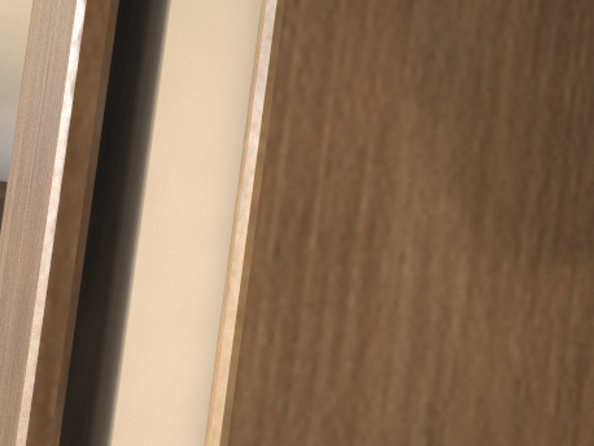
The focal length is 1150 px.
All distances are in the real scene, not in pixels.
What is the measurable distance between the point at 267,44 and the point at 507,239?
0.35 feet

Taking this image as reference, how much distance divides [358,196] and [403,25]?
0.06 metres

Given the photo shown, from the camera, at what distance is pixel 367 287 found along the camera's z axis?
39 centimetres

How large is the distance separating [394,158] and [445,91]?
30 millimetres

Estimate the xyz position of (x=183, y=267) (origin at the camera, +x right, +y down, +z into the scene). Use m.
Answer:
(-0.04, 0.02, 0.40)

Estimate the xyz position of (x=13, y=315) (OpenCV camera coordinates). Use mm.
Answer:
(-154, 50, 615)

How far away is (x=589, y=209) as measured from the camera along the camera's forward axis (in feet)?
1.37

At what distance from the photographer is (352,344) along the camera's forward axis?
1.28 ft

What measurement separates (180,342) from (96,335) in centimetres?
10

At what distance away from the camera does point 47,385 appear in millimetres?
374

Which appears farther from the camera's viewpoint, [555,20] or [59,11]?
[59,11]

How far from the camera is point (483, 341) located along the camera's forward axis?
0.40 metres

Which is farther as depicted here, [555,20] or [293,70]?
[555,20]

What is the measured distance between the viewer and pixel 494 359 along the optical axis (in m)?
0.40

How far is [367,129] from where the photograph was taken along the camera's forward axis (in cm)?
40

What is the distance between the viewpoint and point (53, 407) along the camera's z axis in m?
0.37

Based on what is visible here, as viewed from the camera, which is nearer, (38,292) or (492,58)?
(38,292)

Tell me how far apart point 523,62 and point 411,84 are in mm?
43

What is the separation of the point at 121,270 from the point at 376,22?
0.13m

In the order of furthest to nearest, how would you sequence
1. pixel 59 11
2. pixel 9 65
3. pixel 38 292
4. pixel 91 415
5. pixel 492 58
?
pixel 9 65, pixel 59 11, pixel 91 415, pixel 492 58, pixel 38 292

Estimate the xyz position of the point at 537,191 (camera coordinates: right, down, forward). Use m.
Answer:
(0.08, -0.01, 0.41)

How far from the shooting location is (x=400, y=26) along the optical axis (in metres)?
0.41

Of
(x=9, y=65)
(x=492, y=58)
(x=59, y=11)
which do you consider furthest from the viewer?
(x=9, y=65)
